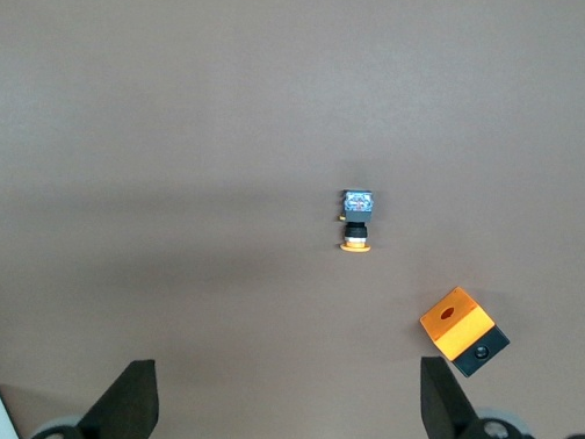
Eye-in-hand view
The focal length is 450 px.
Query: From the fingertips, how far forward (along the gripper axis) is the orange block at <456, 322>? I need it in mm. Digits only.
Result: 370
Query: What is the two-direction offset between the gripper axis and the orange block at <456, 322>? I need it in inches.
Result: right by 7 / down by 5
